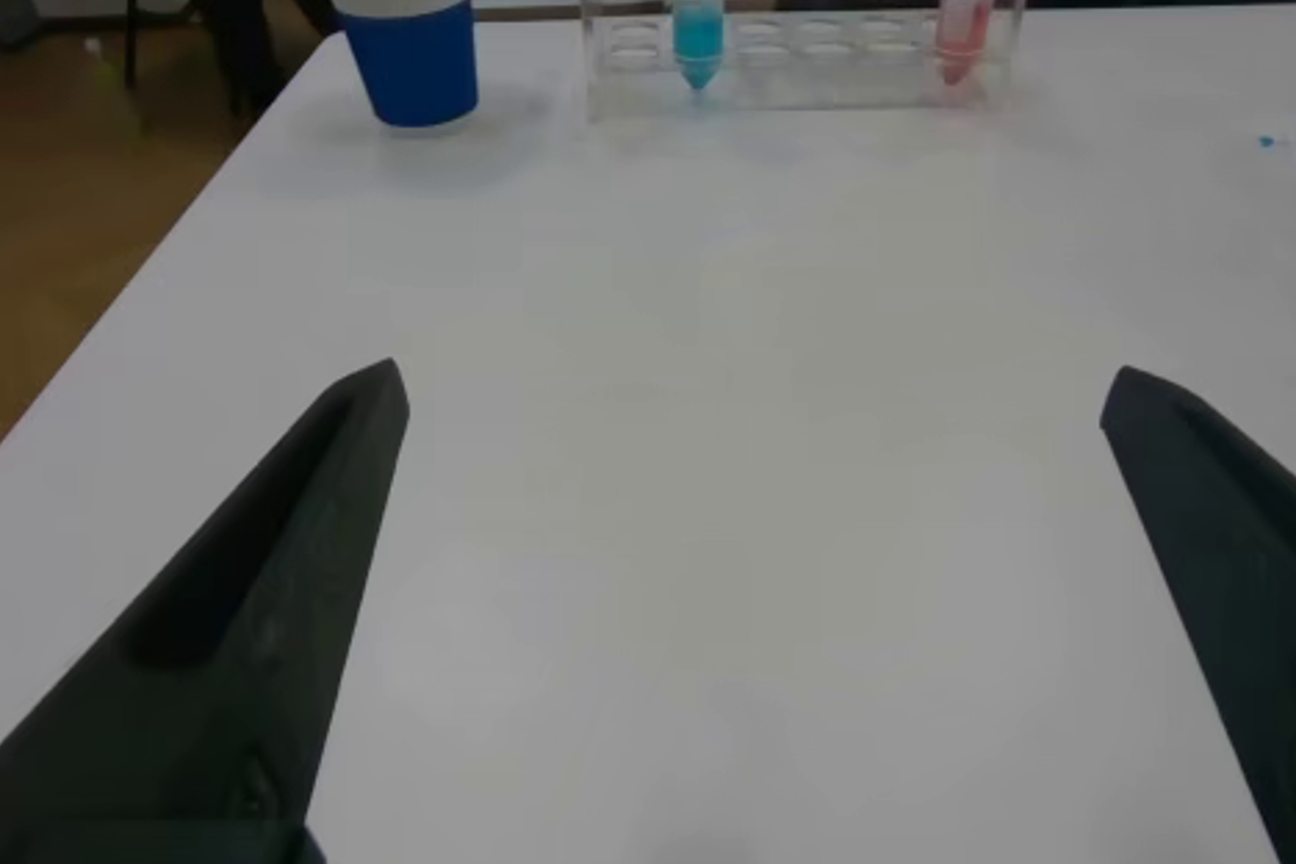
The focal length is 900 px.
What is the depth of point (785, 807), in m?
0.225
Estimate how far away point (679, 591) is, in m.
0.273
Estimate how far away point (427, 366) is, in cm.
35.2
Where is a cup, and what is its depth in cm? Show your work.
Position in the image: (397, 4)
Opposite edges: (348, 32), (472, 26)
Apparent size = sqrt((472 - 348)^2 + (32 - 26)^2) = 124 px
Actual size: about 6.3 cm
Depth = focal length * actual size / apparent size = 900 * 6.3 / 124 = 45.7 cm
